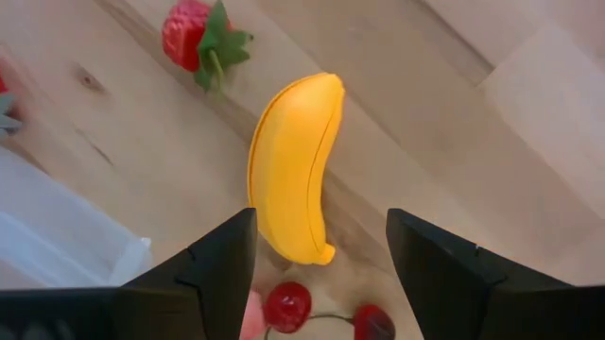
> If the gripper and the strawberry near (202, 43) were listed in the camera's left-to-right order, would the strawberry near (202, 43) come first?
Yes
> Would moving the gripper rightward in the image take it from the banana near (297, 128) toward the strawberry near (202, 43)?
No
> Cropping away the lower part of the picture bit by bit, which of the banana near (297, 128) or the small red round toy fruit near (286, 308) is the last to remain?
The banana
